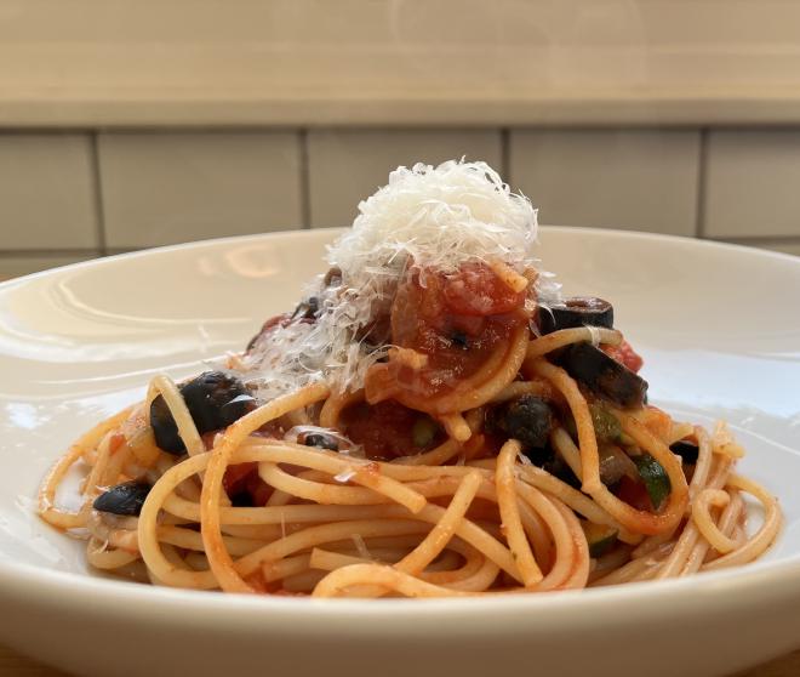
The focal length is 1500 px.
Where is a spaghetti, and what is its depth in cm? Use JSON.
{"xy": [415, 434], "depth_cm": 26.7}
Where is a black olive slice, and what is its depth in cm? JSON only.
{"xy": [203, 408], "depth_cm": 26.9}
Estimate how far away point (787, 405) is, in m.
0.311
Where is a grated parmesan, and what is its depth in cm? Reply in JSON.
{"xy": [382, 260], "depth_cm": 27.2}
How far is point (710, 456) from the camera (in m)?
0.287
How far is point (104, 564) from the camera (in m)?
0.259
